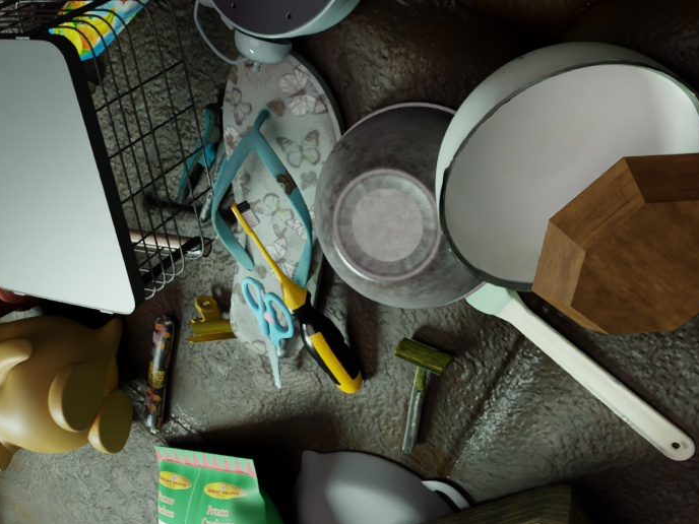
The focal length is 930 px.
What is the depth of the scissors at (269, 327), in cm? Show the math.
Opposite edges: (242, 279), (281, 387)
True size parallel to the image plane ~ 9.5 cm
Apparent size = sqrt((281 - 242)**2 + (387 - 279)**2) = 115 px
Distance from the camera = focal length * true size / apparent size = 930 * 9.5 / 115 = 76.8 cm
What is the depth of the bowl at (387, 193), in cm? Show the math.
Opposite edges: (405, 102), (405, 309)
True size parallel to the image plane ~ 13.9 cm
Apparent size = 309 - 102 = 207 px
Distance from the camera = focal length * true size / apparent size = 930 * 13.9 / 207 = 62.4 cm
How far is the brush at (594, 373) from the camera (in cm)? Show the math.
Opposite edges: (478, 287), (694, 453)
True size parallel to the image plane ~ 19.0 cm
Apparent size = sqrt((694 - 478)**2 + (453 - 287)**2) = 272 px
Distance from the camera = focal length * true size / apparent size = 930 * 19.0 / 272 = 65.0 cm
